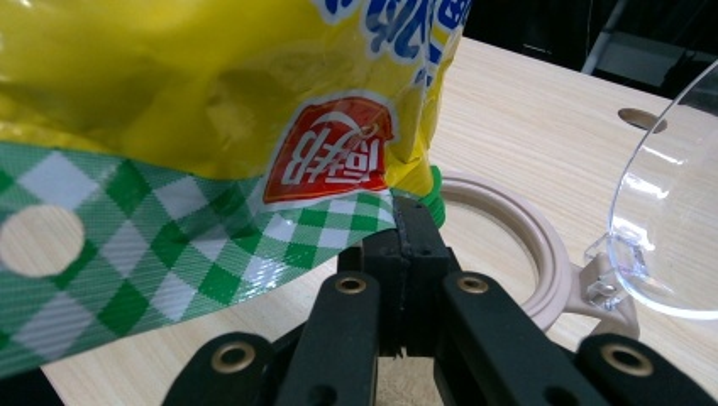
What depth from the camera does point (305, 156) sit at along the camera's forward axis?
86 millimetres

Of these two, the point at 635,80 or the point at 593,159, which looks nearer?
the point at 593,159

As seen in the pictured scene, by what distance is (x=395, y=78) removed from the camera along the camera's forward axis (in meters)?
0.099

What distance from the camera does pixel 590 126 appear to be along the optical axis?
0.390 meters

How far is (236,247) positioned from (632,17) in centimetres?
177.8

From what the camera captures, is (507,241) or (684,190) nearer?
(684,190)

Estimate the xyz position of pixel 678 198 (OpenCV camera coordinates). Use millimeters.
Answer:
(101, -1, 115)

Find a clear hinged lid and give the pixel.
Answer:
(669, 210)

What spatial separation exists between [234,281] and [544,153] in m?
0.341

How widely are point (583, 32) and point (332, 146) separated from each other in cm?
193.7

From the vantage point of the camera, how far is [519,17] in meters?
1.591

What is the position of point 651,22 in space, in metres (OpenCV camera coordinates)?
(1.125, -0.693, 1.405)

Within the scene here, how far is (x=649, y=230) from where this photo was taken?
0.115m

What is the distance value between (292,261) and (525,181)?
27.9cm

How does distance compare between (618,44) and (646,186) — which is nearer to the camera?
(646,186)

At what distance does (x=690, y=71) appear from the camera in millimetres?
947

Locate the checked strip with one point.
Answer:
(161, 254)

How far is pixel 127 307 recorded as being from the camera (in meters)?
0.065

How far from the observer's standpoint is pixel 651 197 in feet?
0.390
